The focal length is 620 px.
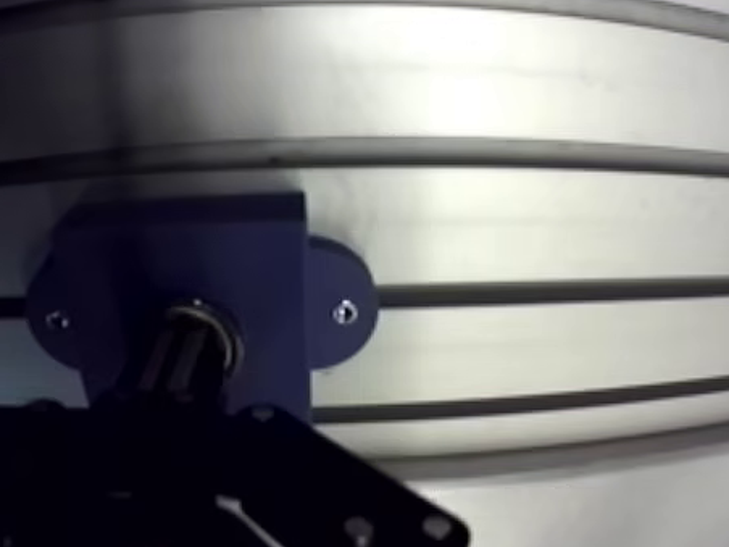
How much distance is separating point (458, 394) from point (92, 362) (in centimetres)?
13.2

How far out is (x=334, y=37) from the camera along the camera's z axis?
170 mm

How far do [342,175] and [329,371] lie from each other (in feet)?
0.238

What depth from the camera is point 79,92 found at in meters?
0.167

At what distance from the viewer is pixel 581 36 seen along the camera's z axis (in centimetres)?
17.6

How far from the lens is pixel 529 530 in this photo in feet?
0.838

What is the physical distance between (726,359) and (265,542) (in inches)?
9.21

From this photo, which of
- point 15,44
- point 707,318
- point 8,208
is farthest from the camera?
point 707,318

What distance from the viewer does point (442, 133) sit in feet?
0.607

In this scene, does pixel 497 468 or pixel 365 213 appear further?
pixel 497 468

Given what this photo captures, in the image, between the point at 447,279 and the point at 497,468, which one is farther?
the point at 497,468

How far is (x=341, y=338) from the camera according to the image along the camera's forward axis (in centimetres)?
20.1

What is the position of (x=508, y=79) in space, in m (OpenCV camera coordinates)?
(0.045, -0.059, 0.180)

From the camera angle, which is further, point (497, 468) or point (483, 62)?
point (497, 468)

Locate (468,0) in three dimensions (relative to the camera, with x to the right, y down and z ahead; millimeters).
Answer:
(33, -82, 173)

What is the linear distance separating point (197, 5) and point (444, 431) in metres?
0.178

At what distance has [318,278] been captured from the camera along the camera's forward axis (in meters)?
0.193

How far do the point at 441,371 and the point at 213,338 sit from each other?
0.297 ft

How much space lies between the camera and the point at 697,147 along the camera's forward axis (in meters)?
0.196

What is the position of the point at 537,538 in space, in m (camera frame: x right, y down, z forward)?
(0.083, 0.120, 0.259)

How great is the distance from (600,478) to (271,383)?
15.6 cm

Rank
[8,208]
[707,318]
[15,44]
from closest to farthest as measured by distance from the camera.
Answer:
[15,44]
[8,208]
[707,318]

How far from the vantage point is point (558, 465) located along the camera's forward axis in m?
0.246
